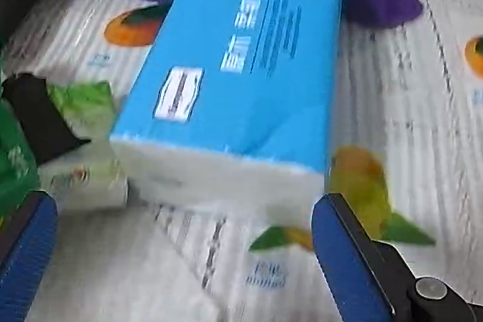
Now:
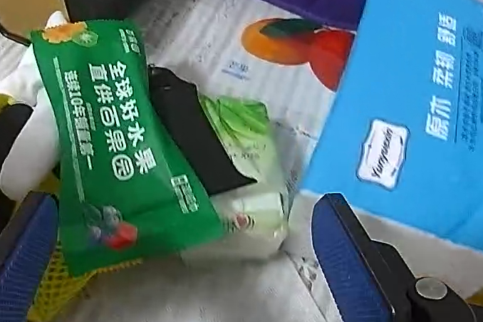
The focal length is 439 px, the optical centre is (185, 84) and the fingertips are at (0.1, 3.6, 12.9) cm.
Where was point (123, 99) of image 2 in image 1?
out of view
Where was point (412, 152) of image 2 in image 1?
[205, 87]
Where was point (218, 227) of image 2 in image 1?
[53, 180]
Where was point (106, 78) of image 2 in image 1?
out of view
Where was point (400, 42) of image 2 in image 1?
out of view
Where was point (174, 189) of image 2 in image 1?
[11, 161]
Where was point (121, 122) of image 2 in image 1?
out of view
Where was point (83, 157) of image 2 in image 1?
out of view
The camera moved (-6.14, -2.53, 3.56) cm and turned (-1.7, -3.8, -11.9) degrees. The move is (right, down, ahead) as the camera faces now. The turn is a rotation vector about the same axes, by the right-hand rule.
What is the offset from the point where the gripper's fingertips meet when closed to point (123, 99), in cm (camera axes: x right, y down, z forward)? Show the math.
In image 1: out of view, so can't triangulate
Estimated depth ≈ 18.2 cm
Right of the camera = (x - centre x) · depth / focal length = (123 - 185) · 18.2 / 439 = -2.6 cm
Down from the camera = (y - centre y) · depth / focal length = (99 - 84) · 18.2 / 439 = 0.6 cm
From the fingertips = (right, down, depth) - fingertips = (-2.6, 0.6, 18.2) - (0.1, 3.6, 12.9) = (-2.7, -3.0, 5.3) cm
Between the fingers? no
